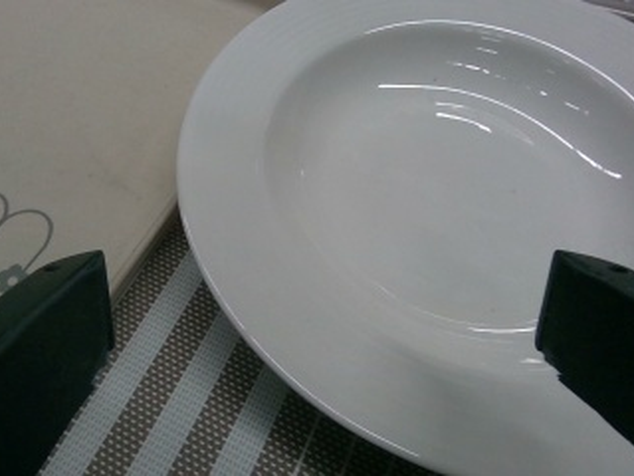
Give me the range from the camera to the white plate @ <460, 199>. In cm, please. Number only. 18.0
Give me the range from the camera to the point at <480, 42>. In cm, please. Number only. 20.1
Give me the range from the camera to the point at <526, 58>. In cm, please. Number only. 20.0
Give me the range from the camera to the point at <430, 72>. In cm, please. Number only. 20.5
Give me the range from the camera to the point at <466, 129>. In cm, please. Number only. 19.8
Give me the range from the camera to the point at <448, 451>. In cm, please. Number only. 10.9
